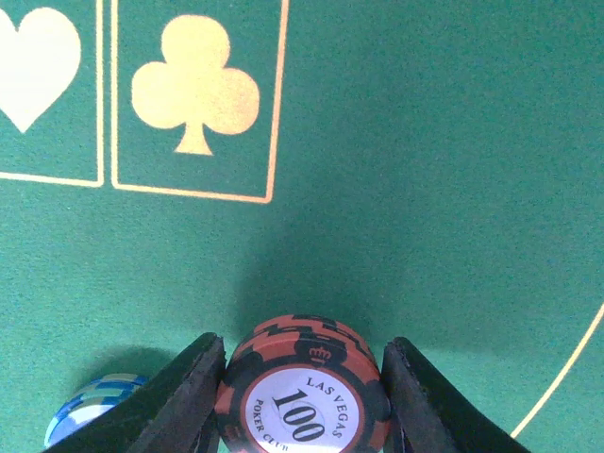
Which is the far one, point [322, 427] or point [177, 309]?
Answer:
point [177, 309]
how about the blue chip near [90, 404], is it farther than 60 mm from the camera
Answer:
yes
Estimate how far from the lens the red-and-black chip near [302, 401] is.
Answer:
82 mm
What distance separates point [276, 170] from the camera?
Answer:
96 mm
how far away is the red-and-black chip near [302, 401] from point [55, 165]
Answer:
88 mm
